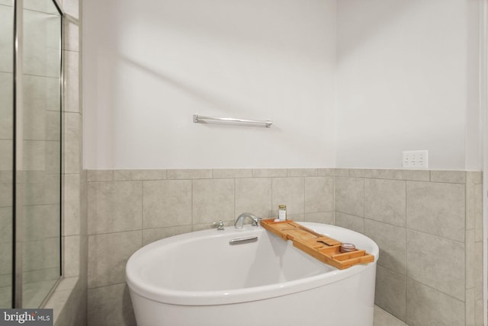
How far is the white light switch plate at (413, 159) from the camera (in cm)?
141.2
